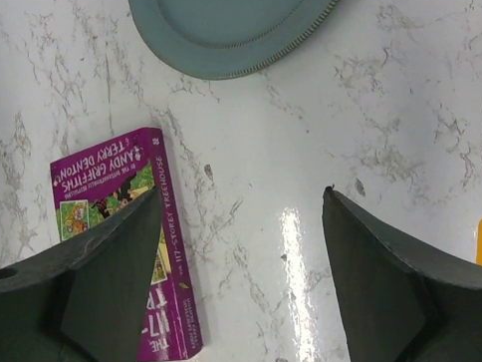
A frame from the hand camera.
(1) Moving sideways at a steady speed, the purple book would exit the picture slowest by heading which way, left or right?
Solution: right
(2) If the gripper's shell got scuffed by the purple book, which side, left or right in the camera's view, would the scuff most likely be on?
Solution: left
